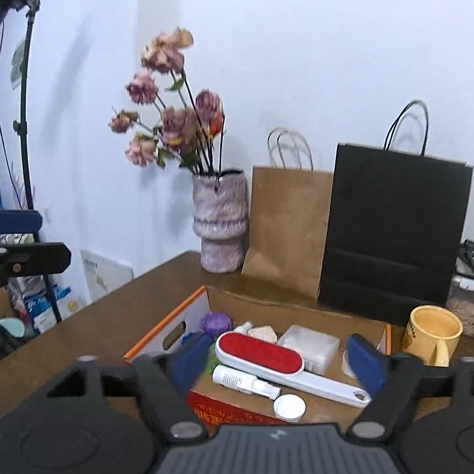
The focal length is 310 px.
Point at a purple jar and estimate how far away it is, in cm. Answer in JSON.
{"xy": [216, 322], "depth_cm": 53.4}
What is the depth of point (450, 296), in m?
0.525
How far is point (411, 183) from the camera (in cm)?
48.7
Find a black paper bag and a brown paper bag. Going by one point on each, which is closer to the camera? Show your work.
Black paper bag: at (395, 231), depth ≈ 52.8 cm
Brown paper bag: at (284, 227), depth ≈ 67.6 cm
Compare the depths: 52.8 < 67.6
Answer: black paper bag
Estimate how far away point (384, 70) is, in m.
0.511
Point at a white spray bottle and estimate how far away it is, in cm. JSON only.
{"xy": [243, 379], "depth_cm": 40.5}
